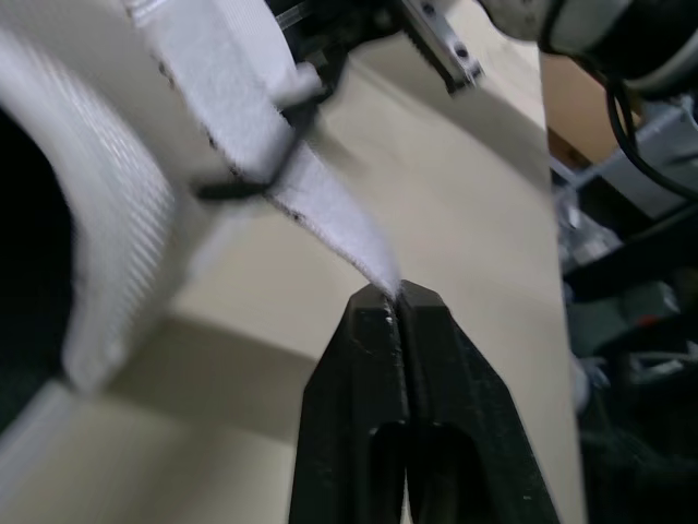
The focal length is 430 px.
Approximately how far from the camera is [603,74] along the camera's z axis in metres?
0.244

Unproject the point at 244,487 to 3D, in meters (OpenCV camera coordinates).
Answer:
(-0.026, 0.054, 0.102)

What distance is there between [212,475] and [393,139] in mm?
163

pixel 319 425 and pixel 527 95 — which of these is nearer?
pixel 319 425

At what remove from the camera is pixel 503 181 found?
24.2 cm

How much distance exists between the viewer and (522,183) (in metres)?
0.252

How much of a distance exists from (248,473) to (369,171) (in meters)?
0.127

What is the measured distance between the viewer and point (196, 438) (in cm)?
10.1

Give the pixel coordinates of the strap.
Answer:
[328,209]

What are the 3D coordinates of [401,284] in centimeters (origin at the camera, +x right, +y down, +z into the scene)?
(1.0, 0.4, 8.5)

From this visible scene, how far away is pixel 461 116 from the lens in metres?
0.255

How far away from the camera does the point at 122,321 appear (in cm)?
7.2

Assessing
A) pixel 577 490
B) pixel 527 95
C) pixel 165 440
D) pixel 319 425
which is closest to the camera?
pixel 319 425

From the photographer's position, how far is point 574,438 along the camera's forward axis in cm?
17.1

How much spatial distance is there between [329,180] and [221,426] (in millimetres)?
69

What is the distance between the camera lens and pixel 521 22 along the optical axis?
223 millimetres

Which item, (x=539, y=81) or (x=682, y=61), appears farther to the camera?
(x=539, y=81)

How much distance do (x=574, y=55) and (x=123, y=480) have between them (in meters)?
0.275
